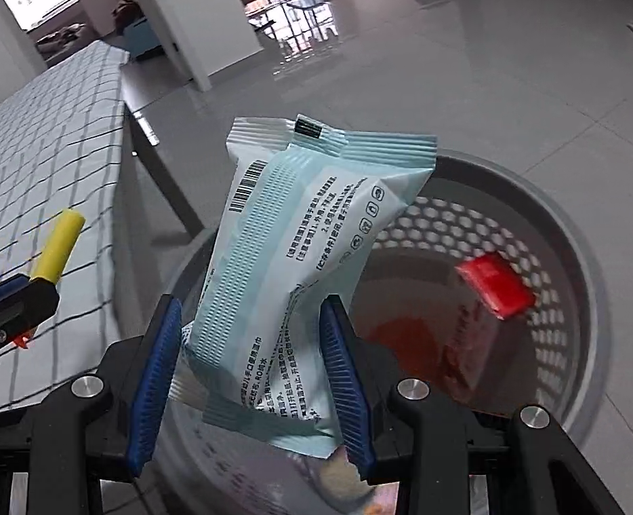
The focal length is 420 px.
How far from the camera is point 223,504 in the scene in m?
0.159

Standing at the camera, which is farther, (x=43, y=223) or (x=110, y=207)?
(x=43, y=223)

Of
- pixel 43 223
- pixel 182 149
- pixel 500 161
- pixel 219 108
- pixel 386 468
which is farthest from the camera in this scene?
pixel 219 108

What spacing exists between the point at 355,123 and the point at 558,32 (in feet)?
4.162

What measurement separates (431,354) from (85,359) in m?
0.292

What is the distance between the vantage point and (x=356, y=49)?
81.28 inches

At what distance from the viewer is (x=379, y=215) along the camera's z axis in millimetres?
117

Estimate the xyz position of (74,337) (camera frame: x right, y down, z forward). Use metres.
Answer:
(-0.144, 0.052, 0.219)

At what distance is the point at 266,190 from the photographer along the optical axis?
120 millimetres

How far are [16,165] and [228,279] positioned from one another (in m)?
0.522

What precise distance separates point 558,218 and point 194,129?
200.9 centimetres

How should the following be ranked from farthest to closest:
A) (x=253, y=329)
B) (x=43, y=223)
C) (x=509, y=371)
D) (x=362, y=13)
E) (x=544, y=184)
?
(x=362, y=13) → (x=544, y=184) → (x=43, y=223) → (x=509, y=371) → (x=253, y=329)

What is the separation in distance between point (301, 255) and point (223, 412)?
53 millimetres

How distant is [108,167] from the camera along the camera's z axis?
1.163 ft

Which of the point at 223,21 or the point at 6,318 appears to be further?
the point at 223,21

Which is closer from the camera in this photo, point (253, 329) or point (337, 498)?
point (253, 329)

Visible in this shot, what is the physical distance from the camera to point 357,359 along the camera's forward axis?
0.094 m

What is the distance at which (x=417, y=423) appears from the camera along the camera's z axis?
7.4 cm

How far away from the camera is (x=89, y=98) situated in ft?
1.750

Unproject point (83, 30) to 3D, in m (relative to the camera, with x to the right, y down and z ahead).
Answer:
(-2.471, -2.449, 3.502)

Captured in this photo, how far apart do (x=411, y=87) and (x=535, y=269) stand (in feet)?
5.313

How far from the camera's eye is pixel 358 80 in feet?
5.983

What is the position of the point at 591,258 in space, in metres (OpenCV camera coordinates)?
(0.149, 0.005, 0.189)
